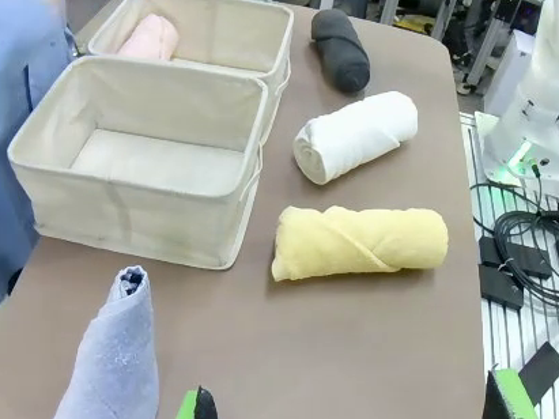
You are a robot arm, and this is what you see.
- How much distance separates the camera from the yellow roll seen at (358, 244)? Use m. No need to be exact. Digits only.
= 0.57
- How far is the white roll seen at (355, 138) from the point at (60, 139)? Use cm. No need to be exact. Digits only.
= 42
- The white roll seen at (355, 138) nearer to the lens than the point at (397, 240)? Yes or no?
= no
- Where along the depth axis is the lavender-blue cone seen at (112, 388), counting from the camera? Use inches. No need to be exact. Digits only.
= 16
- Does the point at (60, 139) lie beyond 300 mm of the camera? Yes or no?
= yes
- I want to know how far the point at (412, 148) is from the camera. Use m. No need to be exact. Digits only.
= 0.81
